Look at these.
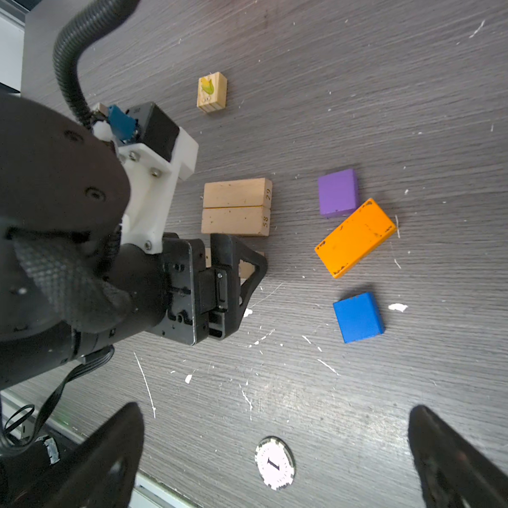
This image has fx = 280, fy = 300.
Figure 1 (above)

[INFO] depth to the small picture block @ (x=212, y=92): 11.9 inches.
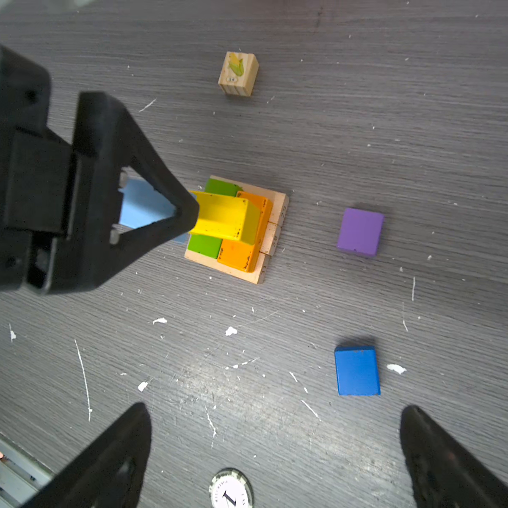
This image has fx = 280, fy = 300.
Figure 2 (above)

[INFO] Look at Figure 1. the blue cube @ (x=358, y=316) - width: 1.2 inches.
